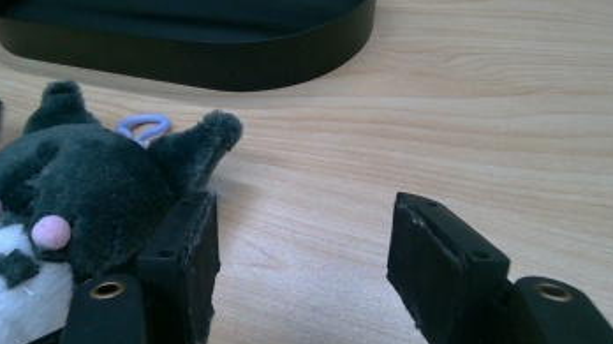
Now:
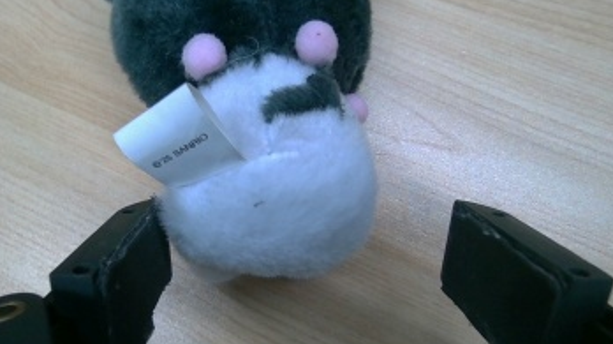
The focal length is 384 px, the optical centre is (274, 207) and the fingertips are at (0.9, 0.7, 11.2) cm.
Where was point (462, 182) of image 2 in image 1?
[284, 293]
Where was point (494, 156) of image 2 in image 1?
[310, 269]
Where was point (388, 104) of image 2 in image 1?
[225, 238]
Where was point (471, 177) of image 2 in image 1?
[292, 288]
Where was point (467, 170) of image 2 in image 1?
[289, 282]
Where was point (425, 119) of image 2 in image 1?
[255, 246]
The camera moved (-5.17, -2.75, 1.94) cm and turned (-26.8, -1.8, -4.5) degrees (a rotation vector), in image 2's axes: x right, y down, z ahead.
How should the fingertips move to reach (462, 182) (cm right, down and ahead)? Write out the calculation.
In image 1: (284, 293)
Lens distortion: small
With the camera's turn undone = (284, 293) rotated by (26.8, 1.8, 4.5) degrees = (297, 111)
Parallax in x = 297 - 462 = -165 px
Pixels from centre = 297 - 274 = 23 px
Depth = (focal length * move right - pixels from centre * move ahead) / parallax = (384 * (-5.17) - 23 * 1.94) / (-165) = (-1985.28 - 44.62) / (-165) = -2029.9 / (-165) = 12.3 cm
Right of the camera = (x - centre x) * depth / focal length = (462 - 274) * 12.3 / 384 = 6.0 cm
Down from the camera = (y - centre y) * depth / focal length = (182 - 207) * 12.3 / 384 = -0.8 cm
Offset = (right, down, depth) - fingertips = (6.0, -0.8, 12.3) - (0.9, 0.7, 11.2) = (5.1, -1.5, 1.1) cm
Would the fingertips close on that exact spot? no
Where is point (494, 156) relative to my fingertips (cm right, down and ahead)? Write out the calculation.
In image 1: (310, 269)
Lens distortion: small
With the camera's turn undone = (310, 269) rotated by (26.8, 1.8, 4.5) degrees = (326, 88)
Parallax in x = 326 - 494 = -168 px
Pixels from centre = 326 - 274 = 52 px
Depth = (focal length * move right - pixels from centre * move ahead) / parallax = (384 * (-5.17) - 52 * 1.94) / (-168) = (-1985.28 - 100.88) / (-168) = -2086.16 / (-168) = 12.4 cm
Right of the camera = (x - centre x) * depth / focal length = (494 - 274) * 12.4 / 384 = 7.1 cm
Down from the camera = (y - centre y) * depth / focal length = (156 - 207) * 12.4 / 384 = -1.6 cm
Offset = (right, down, depth) - fingertips = (7.1, -1.6, 12.4) - (0.9, 0.7, 11.2) = (6.2, -2.3, 1.2) cm
Would the fingertips close on that exact spot? no
